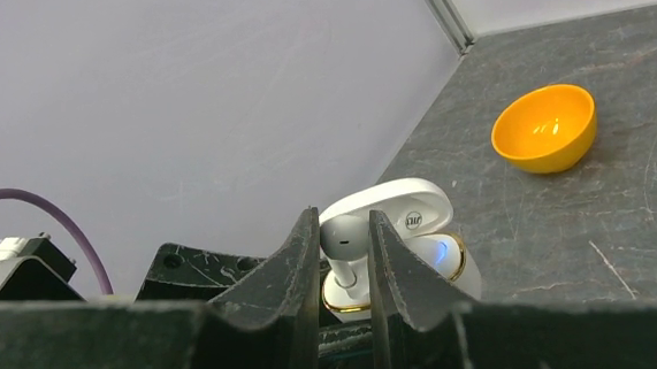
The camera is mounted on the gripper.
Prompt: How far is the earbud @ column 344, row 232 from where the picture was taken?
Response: 14.8 centimeters

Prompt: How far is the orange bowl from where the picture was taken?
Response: 51.6 centimeters

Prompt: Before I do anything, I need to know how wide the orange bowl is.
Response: 11.0 centimeters

